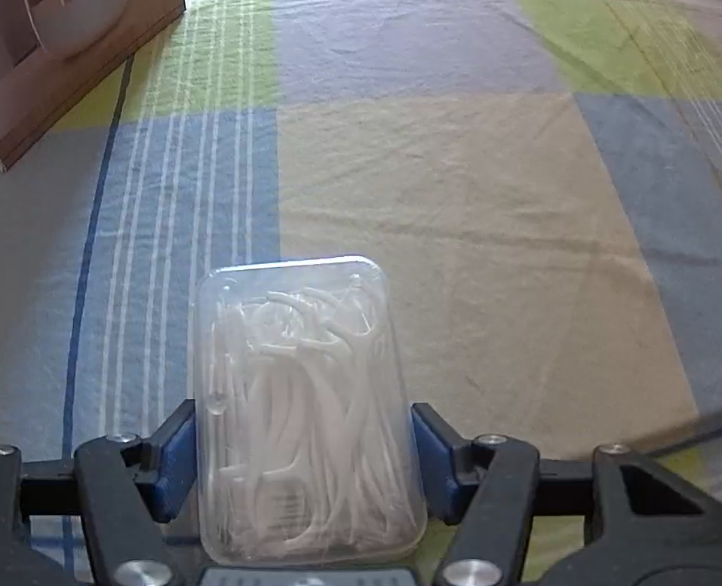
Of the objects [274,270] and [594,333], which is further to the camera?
[594,333]

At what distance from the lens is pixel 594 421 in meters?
0.178

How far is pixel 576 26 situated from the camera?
291 millimetres

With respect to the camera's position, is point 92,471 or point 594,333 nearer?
point 92,471

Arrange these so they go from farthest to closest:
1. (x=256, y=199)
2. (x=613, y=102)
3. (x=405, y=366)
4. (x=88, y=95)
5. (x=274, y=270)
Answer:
(x=613, y=102) → (x=88, y=95) → (x=256, y=199) → (x=405, y=366) → (x=274, y=270)

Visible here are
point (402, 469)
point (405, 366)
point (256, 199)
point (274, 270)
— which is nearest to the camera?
point (402, 469)

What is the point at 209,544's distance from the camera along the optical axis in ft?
0.404

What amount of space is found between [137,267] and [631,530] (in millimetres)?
176

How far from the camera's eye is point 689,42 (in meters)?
0.304

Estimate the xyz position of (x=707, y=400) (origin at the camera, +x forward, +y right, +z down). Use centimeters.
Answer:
(18.4, 13.4, 4.1)

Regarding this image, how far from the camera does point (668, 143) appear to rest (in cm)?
24.9

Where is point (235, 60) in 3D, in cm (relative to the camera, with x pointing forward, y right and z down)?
(24.9, -5.9, -11.2)

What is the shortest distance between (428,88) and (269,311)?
0.492 ft

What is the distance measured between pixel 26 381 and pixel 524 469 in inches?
6.29

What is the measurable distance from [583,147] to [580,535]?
168mm

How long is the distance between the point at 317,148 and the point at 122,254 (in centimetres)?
8.9

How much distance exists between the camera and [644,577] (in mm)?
57

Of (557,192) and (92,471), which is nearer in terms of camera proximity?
(92,471)

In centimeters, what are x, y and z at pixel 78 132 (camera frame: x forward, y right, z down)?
(22.0, -12.5, -7.2)

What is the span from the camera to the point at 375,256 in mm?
202

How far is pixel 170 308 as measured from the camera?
185mm

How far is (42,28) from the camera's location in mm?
184
